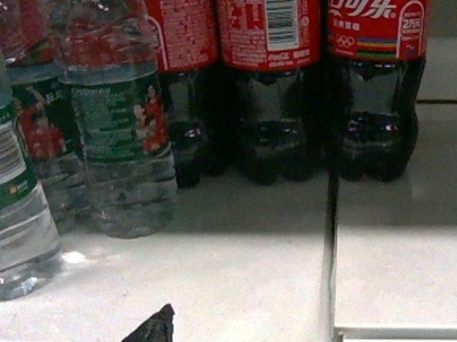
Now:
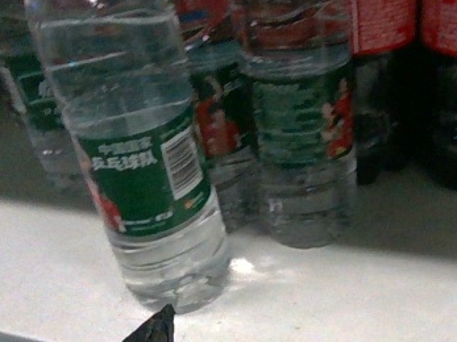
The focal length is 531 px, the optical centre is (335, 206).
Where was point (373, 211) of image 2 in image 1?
[195, 205]
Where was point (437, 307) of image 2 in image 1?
[246, 267]
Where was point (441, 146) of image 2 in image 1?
[249, 147]
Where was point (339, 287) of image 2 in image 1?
[162, 262]
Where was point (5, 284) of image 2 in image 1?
out of view
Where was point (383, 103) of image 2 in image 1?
[196, 113]
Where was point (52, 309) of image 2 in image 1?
out of view
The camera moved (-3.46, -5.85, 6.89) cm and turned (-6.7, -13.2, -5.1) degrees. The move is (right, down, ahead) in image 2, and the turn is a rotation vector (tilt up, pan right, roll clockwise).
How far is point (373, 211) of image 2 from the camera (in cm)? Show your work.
Match in image 1: (195, 205)
Lens distortion: small
With the camera's turn undone = (195, 205) rotated by (6.7, 13.2, 5.1) degrees = (323, 137)
Disparity in y = 137 − 211 = -74 px
Pixels from centre = 137 − 206 = -69 px
Depth = (focal length × move down − pixels from centre × move ahead) / disparity = (531 × (-5.85) − (-69) × 6.89) / (-74) = (-3106.35 − (-475.41)) / (-74) = -2630.94 / (-74) = 35.6 cm
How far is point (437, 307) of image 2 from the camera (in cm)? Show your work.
Match in image 1: (246, 267)
Lens distortion: small
With the camera's turn undone = (246, 267) rotated by (6.7, 13.2, 5.1) degrees = (367, 202)
Disparity in y = 202 − 307 = -105 px
Pixels from centre = 202 − 206 = -4 px
Depth = (focal length × move down − pixels from centre × move ahead) / disparity = (531 × (-5.85) − (-4) × 6.89) / (-105) = (-3106.35 − (-27.56)) / (-105) = -3078.79 / (-105) = 29.3 cm
